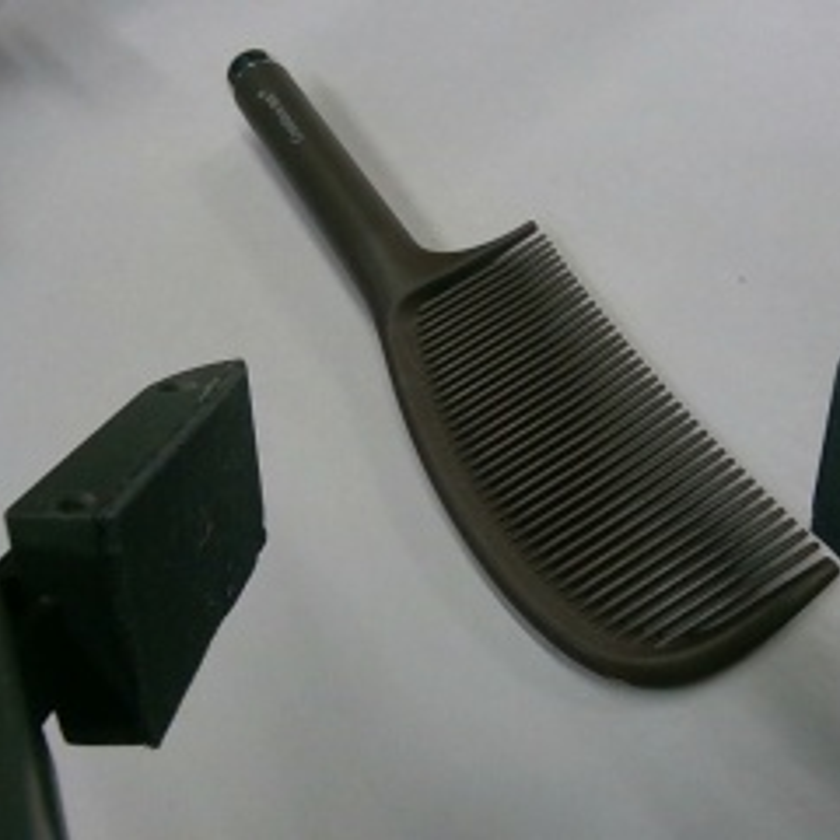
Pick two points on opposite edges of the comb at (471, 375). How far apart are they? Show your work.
Real size ~ 5.3 cm
Opposite edges: (410, 430), (580, 280)
Size in pixels = sqrt((580 - 410)**2 + (430 - 280)**2) = 227 px
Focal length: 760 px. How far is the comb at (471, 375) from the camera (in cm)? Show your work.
Depth = focal length * real size / size in pixels = 760 * 5.3 / 227 = 17.7 cm
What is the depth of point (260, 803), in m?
0.145
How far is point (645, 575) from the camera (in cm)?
14.3
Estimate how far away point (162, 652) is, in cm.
7.4
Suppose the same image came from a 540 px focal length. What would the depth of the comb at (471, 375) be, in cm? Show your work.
Depth = focal length * real size / size in pixels = 540 * 5.3 / 227 = 12.6 cm
